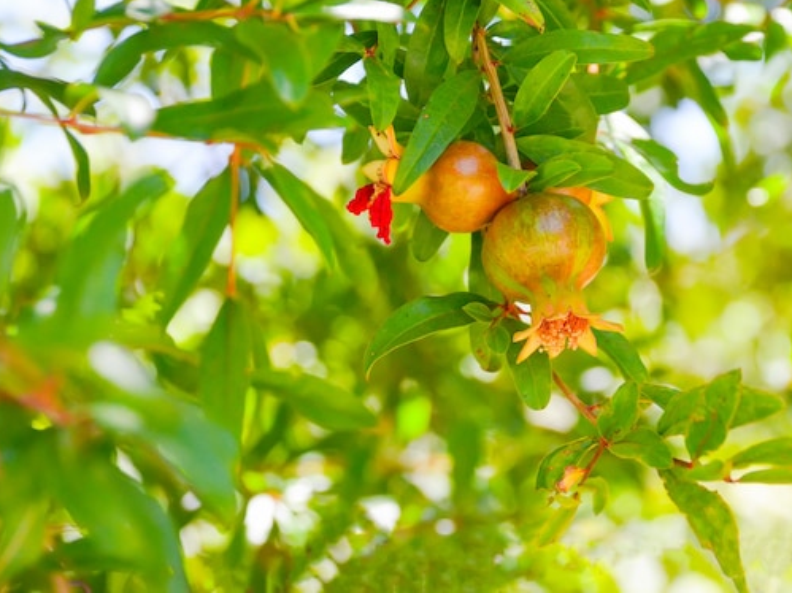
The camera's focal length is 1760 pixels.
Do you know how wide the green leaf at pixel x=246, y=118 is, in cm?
Looks like 2 cm.
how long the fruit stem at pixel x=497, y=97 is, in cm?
7 cm or so.
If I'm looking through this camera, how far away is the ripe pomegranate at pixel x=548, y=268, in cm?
68 cm from the camera.
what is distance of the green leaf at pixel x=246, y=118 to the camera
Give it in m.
The depth is 0.64 m.
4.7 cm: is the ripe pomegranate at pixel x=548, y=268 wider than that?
yes
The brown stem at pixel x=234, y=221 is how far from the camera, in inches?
It's roughly 31 in from the lens.
